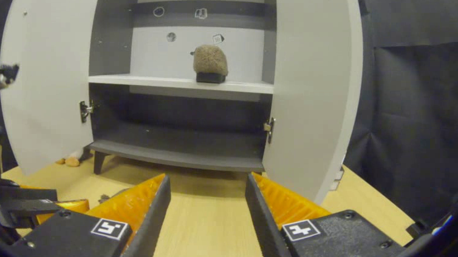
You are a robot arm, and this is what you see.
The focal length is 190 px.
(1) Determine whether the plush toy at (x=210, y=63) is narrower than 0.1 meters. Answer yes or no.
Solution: Yes
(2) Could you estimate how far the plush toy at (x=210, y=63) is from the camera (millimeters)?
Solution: 374
